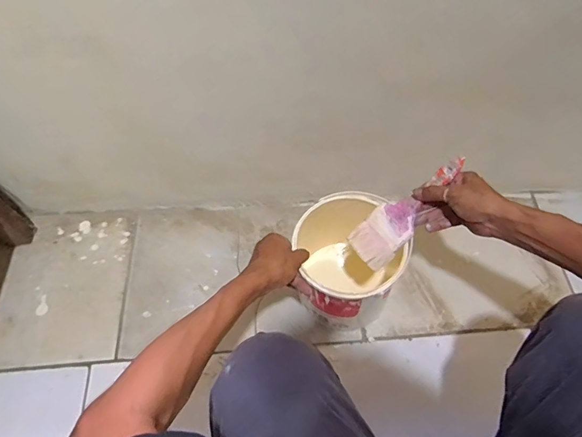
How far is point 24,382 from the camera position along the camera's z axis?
723 mm

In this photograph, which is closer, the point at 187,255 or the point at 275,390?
the point at 275,390

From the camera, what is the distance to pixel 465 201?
1.713ft

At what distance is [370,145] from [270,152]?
0.611 feet

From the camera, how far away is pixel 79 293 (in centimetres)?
80.0

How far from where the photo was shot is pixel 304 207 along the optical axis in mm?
875

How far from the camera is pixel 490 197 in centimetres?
50.7

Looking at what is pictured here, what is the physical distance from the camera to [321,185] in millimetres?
845

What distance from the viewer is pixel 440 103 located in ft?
2.122

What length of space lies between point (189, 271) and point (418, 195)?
46.4 centimetres

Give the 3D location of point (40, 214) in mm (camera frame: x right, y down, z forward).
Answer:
(-515, -8, 879)

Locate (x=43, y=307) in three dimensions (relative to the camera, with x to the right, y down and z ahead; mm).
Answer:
(-457, 164, 788)

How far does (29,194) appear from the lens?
32.36 inches

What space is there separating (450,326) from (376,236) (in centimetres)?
26.1

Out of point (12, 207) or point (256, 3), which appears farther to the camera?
point (12, 207)

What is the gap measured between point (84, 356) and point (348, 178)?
57.9 cm

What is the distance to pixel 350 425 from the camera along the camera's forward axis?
0.401m

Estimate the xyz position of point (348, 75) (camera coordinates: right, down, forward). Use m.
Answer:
(0.087, -0.213, 0.617)

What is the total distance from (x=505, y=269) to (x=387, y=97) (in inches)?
16.19

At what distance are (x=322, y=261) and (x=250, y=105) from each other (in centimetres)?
30.4

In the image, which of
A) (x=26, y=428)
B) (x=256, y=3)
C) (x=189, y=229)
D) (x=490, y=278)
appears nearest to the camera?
(x=256, y=3)

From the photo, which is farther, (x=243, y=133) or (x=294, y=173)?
(x=294, y=173)

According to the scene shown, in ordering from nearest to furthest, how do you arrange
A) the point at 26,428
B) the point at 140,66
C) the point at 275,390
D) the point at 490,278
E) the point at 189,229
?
1. the point at 275,390
2. the point at 140,66
3. the point at 26,428
4. the point at 490,278
5. the point at 189,229
